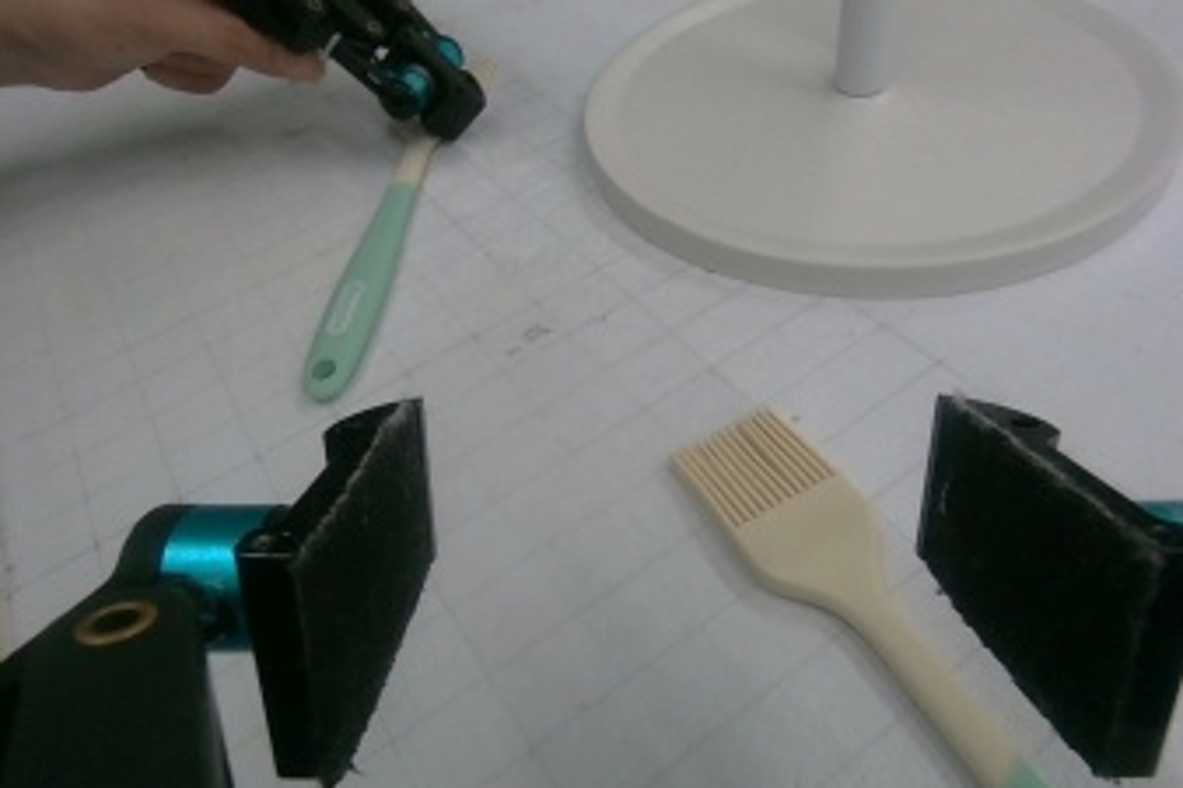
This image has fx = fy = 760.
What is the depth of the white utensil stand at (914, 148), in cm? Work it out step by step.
Actual size ≈ 18.9 cm
Endpoints: (589, 148), (1177, 148)
Size in pixels = 1177 - 589 = 588 px
Depth = focal length × actual size / size in pixels = 760 × 18.9 / 588 = 24.4 cm
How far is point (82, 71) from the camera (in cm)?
27.8
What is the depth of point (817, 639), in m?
0.16
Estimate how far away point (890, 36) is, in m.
0.26
